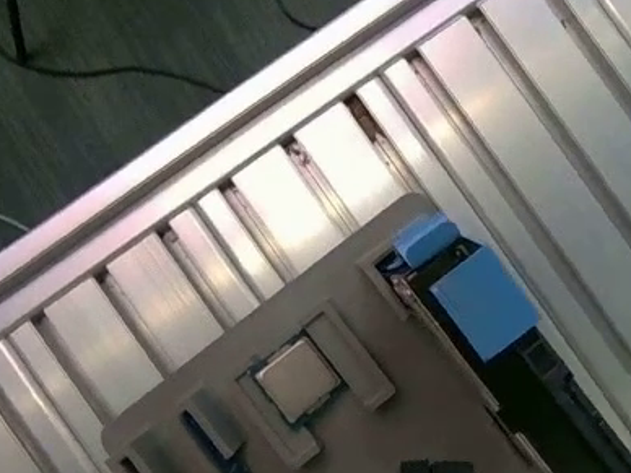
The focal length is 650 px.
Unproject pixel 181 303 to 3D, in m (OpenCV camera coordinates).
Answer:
(-0.069, 0.035, 0.347)

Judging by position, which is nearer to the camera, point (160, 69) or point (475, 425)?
point (475, 425)

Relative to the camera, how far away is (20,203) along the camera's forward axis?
1.249m

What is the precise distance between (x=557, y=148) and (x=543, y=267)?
6.3 centimetres

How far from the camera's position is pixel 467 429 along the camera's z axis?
318 millimetres

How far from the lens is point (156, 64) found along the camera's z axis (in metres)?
1.228

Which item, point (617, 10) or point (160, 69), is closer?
point (617, 10)

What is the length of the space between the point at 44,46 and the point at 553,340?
118.3 cm

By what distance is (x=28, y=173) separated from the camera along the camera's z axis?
4.095 ft

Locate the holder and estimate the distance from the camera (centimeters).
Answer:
[412,433], 32.1 centimeters

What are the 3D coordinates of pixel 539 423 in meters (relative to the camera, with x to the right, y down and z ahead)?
(0.063, 0.053, 0.176)

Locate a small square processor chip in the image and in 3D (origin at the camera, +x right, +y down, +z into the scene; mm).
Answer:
(295,379), at (-9, 70, 320)

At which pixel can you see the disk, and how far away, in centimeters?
(558, 407), 17.6 centimeters

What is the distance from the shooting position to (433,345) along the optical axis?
32.1cm

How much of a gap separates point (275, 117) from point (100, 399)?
0.570 feet

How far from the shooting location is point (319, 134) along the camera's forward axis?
343mm

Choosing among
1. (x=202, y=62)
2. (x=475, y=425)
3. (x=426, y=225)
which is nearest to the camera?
(x=426, y=225)

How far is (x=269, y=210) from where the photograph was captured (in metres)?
0.344

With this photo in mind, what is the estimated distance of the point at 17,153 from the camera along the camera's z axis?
49.26 inches

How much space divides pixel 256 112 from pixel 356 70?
0.059 m
